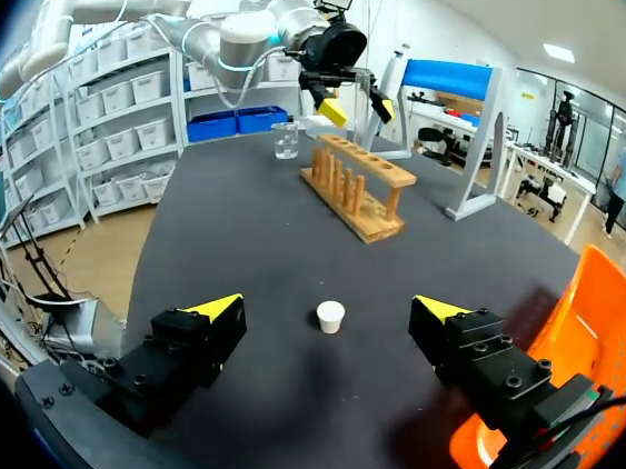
What's the depth of point (x=189, y=221) in this frame (centimetres)? Return JSON. -> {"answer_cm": 34.0}
Tell me the distance from the viewpoint to point (x=229, y=390). Measure in centimetres. Return JSON. -> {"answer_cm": 15.0}
Please tell me whether point (x=390, y=103) or point (x=513, y=323) is farther from the camera. Return JSON. -> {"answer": "point (x=390, y=103)"}
what is distance of point (x=450, y=117) to the camera
Measure in centimetres. Return JSON. -> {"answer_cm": 170.6}
How far from the camera would you say point (x=388, y=117) is (centimetres)? Return JSON. -> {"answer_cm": 30.7}
Say the depth of point (x=285, y=321). Measure in centimetres. Return JSON. -> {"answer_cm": 20.8}
Please compute the straight-line distance between point (x=390, y=103) and point (x=450, y=117). Measure in centimetres. Return JSON. -> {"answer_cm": 201.0}
